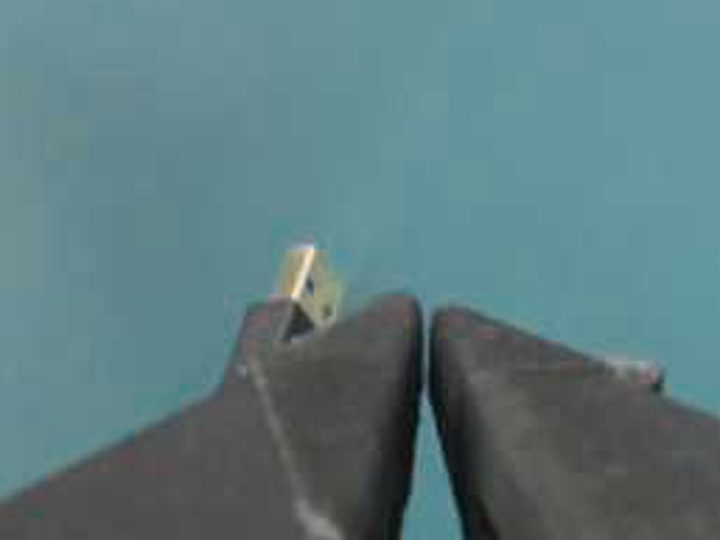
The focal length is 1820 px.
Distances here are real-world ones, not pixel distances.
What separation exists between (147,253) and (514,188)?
0.211 feet

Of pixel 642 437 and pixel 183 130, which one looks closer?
pixel 642 437

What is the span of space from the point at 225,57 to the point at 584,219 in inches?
2.61

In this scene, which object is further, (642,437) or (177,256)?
(177,256)

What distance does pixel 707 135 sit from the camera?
1.054 feet

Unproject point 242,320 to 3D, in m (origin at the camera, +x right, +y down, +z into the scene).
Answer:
(-0.018, 0.008, 0.275)

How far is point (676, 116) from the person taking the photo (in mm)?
322

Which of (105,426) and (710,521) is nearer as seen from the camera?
(710,521)

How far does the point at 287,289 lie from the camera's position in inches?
10.75

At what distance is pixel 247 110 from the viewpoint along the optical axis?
301mm

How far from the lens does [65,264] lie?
0.275 metres

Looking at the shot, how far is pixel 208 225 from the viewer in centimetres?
28.5

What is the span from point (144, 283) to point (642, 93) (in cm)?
10.2

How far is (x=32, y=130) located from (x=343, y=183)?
50mm

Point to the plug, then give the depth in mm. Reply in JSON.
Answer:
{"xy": [312, 286], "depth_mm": 274}

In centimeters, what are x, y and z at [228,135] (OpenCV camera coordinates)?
(-2.1, -2.2, 29.7)

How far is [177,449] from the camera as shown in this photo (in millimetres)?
99

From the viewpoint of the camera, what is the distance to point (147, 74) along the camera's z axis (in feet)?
0.990
